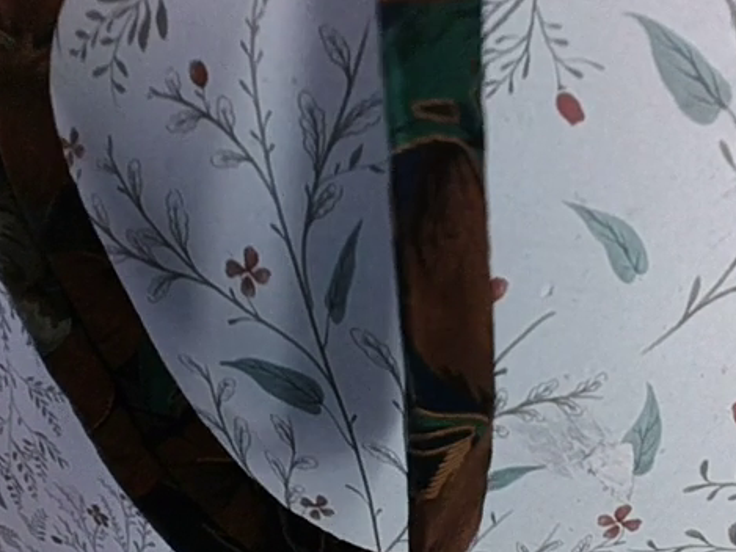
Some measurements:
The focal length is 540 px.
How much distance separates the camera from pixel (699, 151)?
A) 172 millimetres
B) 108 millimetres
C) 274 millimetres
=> B
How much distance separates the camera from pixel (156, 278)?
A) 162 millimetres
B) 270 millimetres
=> A
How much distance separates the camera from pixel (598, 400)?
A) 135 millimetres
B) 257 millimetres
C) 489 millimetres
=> A
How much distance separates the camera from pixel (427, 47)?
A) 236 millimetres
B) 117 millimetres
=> B
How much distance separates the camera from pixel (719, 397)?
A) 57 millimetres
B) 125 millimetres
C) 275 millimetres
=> B
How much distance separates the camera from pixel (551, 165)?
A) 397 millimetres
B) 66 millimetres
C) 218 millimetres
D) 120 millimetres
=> D
